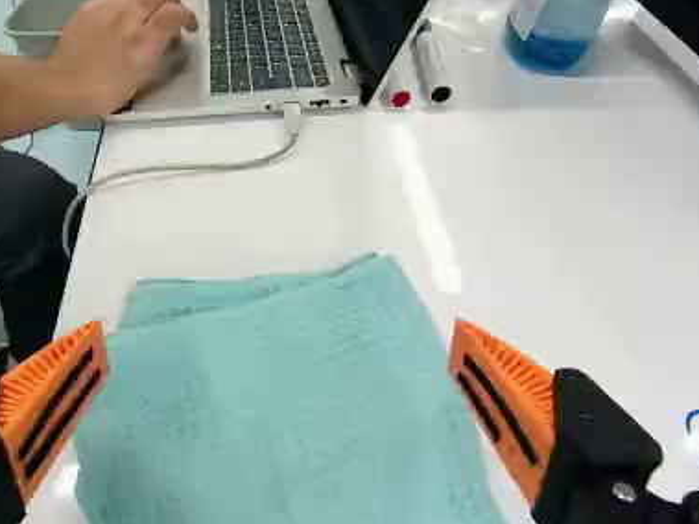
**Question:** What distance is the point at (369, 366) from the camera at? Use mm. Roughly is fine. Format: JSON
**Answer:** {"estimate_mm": 239}

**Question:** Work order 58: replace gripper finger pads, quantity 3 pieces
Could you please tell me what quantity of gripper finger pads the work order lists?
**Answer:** 3 pieces

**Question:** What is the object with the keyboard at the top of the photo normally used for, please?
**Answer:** It is normally used for computing tasks such as typing and browsing.

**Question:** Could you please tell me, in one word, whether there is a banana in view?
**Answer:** No

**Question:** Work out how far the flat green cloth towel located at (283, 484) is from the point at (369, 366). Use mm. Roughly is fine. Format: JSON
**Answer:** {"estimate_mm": 72}

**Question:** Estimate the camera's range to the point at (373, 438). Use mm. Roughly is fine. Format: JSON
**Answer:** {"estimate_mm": 218}

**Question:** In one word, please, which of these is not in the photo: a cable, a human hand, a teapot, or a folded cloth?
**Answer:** Teapot

